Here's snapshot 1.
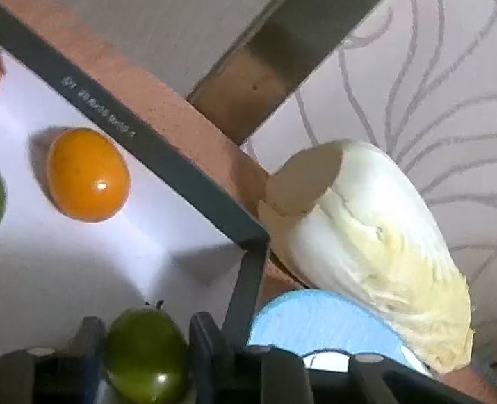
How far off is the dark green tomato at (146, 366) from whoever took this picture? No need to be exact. 13 centimetres
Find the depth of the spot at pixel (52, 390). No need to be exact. 9 centimetres
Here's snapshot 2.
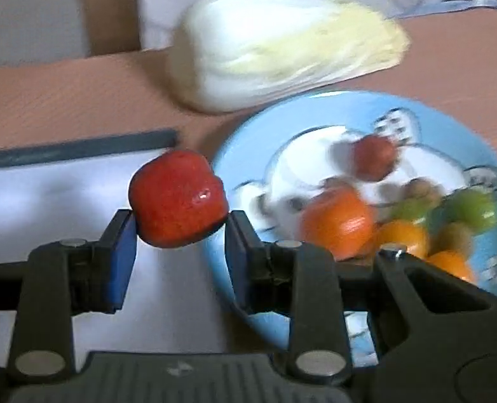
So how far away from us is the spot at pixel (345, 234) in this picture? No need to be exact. 24 centimetres
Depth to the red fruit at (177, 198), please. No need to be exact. 14 centimetres
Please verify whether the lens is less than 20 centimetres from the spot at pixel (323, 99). No
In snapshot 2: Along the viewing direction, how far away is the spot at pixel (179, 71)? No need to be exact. 32 centimetres
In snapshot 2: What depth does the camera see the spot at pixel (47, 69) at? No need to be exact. 35 centimetres
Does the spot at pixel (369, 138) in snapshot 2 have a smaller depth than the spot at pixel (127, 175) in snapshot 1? No
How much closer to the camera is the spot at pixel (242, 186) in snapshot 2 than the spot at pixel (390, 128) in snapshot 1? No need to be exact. 17 centimetres
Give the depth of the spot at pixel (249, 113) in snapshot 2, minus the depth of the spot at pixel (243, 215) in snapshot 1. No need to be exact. 12 centimetres
